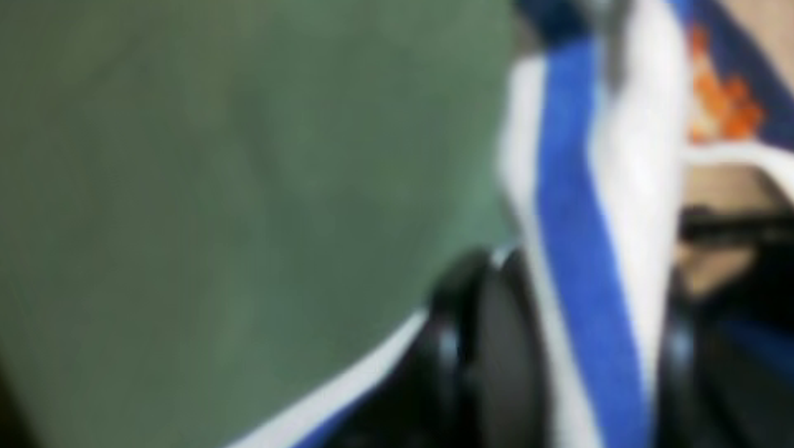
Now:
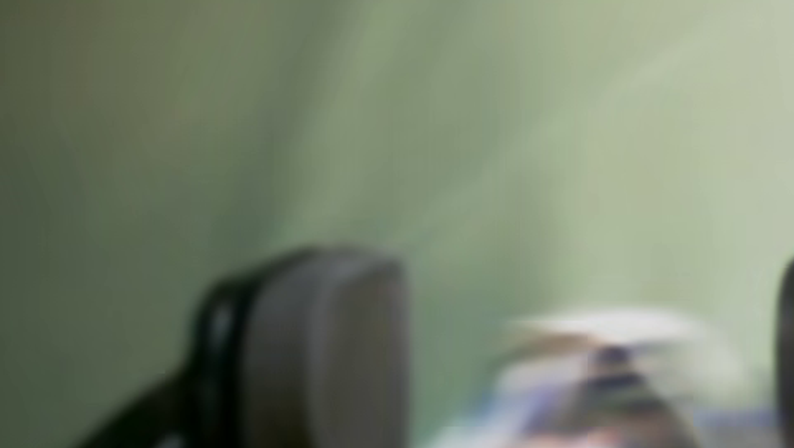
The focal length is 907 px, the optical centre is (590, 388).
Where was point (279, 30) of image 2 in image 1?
out of view
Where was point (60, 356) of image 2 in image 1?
[77, 33]
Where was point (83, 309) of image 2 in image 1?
out of view
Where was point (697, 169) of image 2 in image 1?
out of view
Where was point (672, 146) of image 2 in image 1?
out of view
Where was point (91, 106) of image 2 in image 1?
out of view
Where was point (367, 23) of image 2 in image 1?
out of view
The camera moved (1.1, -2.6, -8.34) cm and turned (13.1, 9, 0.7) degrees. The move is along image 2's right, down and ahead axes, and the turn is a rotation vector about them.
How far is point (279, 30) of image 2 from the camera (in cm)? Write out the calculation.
Same point in image 1: out of view, so can't triangulate
Estimated depth ≈ 37.2 cm
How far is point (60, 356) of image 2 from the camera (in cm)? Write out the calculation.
Same point in image 1: (77, 33)
Lens distortion: small
With the camera's turn undone = (77, 33) rotated by (-13.1, -9, -0.7) degrees = (-93, 239)
Disparity in x = -93 - 60 = -153 px
Pixels from centre = -93 - 590 = -683 px
Depth = (focal length · move right - pixels from centre · move ahead) / disparity = (907 · 1.1 - (-683) · (-8.34)) / (-153) = (997.7 - 5696.22) / (-153) = -4698.52 / (-153) = 30.7 cm
